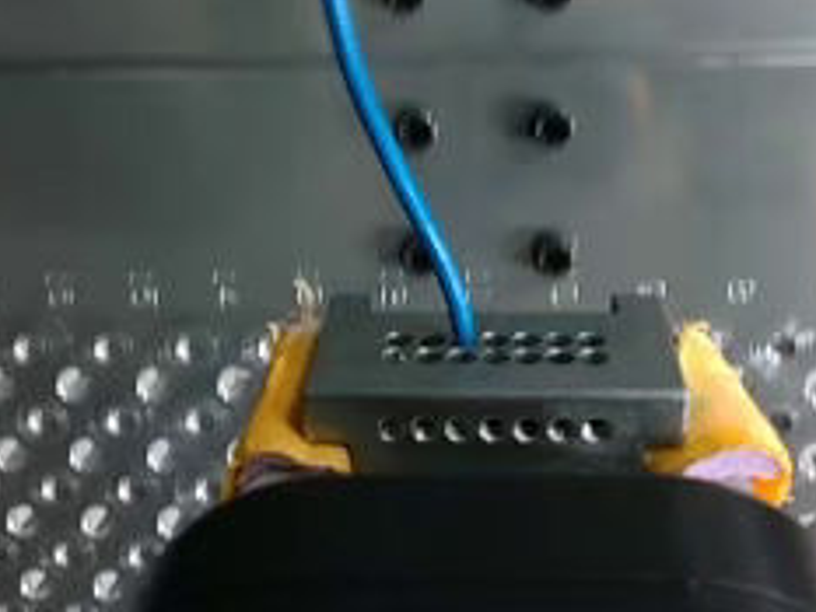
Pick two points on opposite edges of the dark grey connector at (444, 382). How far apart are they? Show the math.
Actual span ≈ 4.0 cm
Edges: (306, 382), (681, 382)
Span in pixels = 681 − 306 = 375 px
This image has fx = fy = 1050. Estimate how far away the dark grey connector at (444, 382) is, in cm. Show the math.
Depth = focal length × actual span ÷ span in pixels = 1050 × 4.0 ÷ 375 = 11.2 cm
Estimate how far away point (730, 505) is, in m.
0.08
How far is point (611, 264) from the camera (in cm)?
24.0
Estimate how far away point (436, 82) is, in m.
0.23
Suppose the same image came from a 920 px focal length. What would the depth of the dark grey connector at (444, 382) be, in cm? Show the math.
Depth = focal length × actual span ÷ span in pixels = 920 × 4.0 ÷ 375 = 9.8 cm
